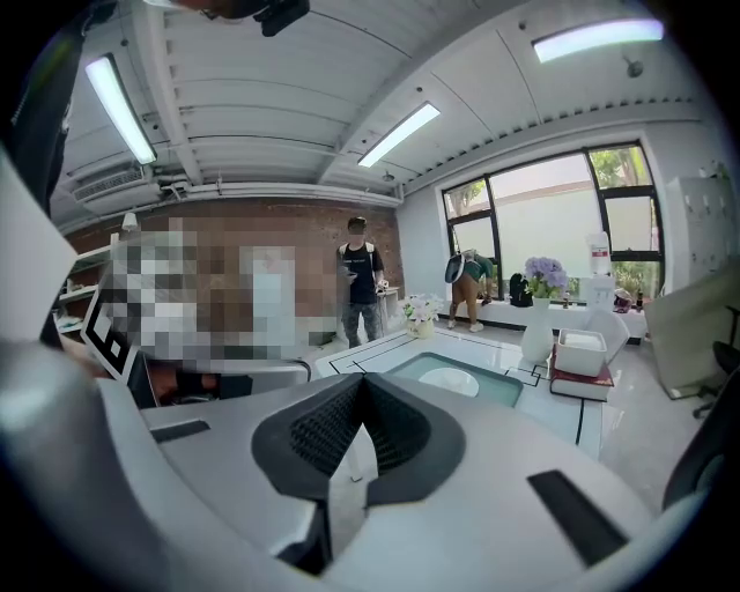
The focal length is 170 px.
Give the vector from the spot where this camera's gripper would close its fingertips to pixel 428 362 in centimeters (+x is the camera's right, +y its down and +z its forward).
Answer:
(21.1, 19.4, 44.5)

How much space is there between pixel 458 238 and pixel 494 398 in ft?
11.200

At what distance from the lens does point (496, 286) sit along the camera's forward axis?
263.3 centimetres

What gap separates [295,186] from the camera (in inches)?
93.57

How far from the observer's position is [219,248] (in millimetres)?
2174

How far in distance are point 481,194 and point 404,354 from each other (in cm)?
330.8

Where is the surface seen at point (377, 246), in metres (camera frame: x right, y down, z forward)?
(0.201, -0.945, 3.739)

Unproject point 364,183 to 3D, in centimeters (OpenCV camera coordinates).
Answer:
(-7.3, -221.9, 329.4)

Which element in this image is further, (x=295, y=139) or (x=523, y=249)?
(x=523, y=249)

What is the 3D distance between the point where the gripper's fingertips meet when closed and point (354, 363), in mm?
552

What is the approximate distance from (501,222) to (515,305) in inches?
54.14

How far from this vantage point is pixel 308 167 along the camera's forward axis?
2496 mm

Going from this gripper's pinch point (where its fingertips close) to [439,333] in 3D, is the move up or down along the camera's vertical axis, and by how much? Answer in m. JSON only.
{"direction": "down", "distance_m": 0.153}

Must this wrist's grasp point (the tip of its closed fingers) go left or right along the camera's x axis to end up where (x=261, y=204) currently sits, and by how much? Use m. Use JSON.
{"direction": "left", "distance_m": 1.774}

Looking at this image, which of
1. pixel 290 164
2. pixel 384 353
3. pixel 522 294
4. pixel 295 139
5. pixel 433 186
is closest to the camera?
pixel 384 353

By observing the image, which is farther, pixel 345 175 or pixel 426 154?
pixel 345 175

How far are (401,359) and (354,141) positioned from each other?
238.6 centimetres

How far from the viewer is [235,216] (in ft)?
7.469

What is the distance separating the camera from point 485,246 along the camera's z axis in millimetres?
2714

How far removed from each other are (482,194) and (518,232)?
3.051 feet

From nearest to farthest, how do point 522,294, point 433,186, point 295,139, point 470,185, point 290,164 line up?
point 295,139 < point 522,294 < point 290,164 < point 470,185 < point 433,186

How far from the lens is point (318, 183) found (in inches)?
107.35

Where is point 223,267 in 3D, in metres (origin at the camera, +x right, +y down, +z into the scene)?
(-2.223, -0.344, 2.226)

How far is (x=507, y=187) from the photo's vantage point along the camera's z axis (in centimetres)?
215.0

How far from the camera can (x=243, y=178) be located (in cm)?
231.2

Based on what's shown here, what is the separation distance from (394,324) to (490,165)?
3254 mm

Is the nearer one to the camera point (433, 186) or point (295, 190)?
point (295, 190)
